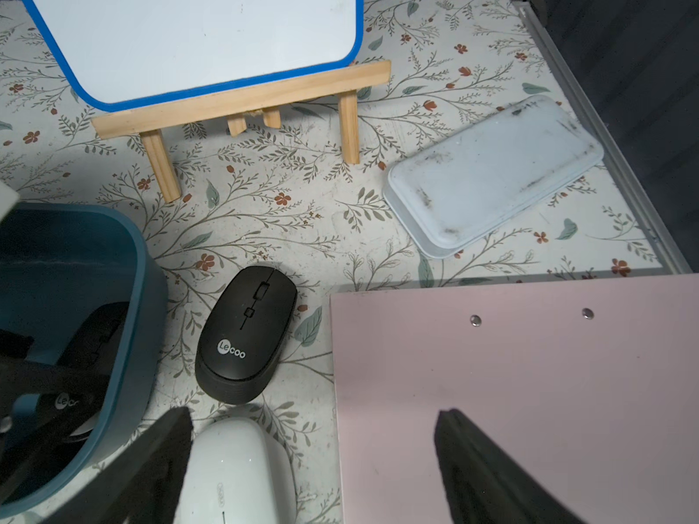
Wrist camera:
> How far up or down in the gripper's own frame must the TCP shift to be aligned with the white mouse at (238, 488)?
104 millimeters down
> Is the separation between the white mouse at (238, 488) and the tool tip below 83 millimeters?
no
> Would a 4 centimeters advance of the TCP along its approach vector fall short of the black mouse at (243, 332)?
yes
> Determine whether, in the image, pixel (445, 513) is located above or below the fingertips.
below
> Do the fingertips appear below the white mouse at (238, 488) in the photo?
no
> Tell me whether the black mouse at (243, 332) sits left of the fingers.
yes
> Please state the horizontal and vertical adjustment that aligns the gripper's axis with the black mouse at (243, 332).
54 millimeters to the left, 50 millimeters down
